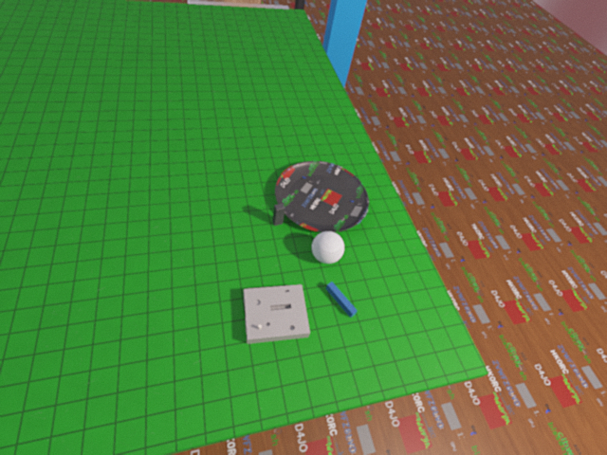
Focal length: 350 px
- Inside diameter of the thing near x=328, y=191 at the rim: 223mm
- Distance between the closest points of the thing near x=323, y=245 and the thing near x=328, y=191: 17mm
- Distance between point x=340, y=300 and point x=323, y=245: 111mm
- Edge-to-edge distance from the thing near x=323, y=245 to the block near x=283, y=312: 67mm
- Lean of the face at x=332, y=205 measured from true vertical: 90°
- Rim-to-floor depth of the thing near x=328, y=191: 17mm
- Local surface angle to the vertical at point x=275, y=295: 90°
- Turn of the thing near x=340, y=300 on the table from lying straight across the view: 52°
